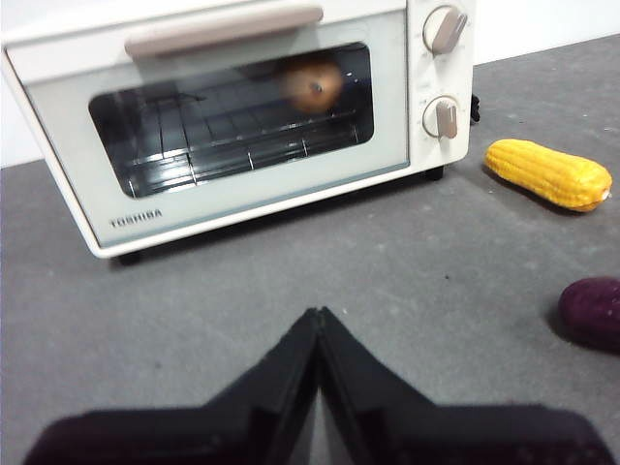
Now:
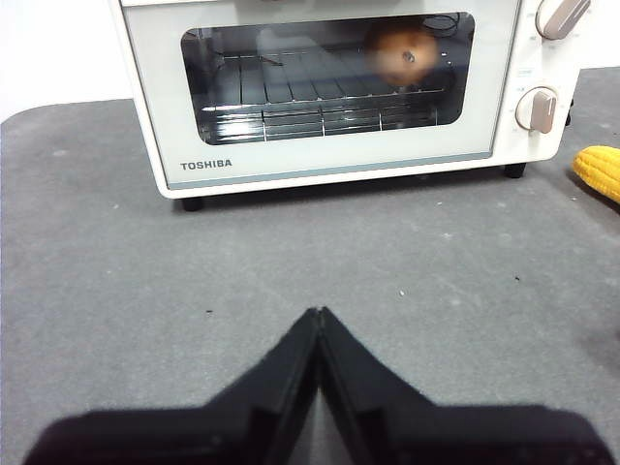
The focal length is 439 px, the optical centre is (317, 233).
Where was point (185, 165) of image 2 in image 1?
[114, 221]
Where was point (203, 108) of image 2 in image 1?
[125, 163]
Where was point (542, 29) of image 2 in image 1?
[431, 46]
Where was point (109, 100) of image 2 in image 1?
[33, 161]
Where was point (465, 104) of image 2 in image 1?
[376, 121]
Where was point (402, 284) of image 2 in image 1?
[344, 302]
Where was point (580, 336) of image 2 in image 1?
[508, 323]
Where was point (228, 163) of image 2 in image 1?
[158, 213]
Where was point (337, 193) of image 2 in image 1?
[274, 222]
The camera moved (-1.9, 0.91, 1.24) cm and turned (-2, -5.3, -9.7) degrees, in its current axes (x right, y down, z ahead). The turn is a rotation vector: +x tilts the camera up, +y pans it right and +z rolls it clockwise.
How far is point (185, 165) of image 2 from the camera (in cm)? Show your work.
Same point in image 1: (114, 221)
Lens distortion: small
Without the rotation = (114, 221) rotated by (2, 5.3, 9.7) degrees = (167, 177)
Parallax in x = 167 - 185 = -18 px
Pixels from centre = 167 - 317 = -150 px
Depth = (focal length × move right - pixels from centre × move ahead) / parallax = (439 × (-1.9) - (-150) × 1.24) / (-18) = (-834.1 - (-186)) / (-18) = -648.1 / (-18) = 36.0 cm
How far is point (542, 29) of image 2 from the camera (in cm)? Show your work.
Same point in image 1: (431, 46)
Lens distortion: small
Without the rotation = (431, 46) rotated by (2, 5.3, 9.7) degrees = (511, 48)
Parallax in x = 511 - 542 = -31 px
Pixels from centre = 511 - 317 = 194 px
Depth = (focal length × move right - pixels from centre × move ahead) / parallax = (439 × (-1.9) - 194 × 1.24) / (-31) = (-834.1 - 240.56) / (-31) = -1074.66 / (-31) = 34.7 cm
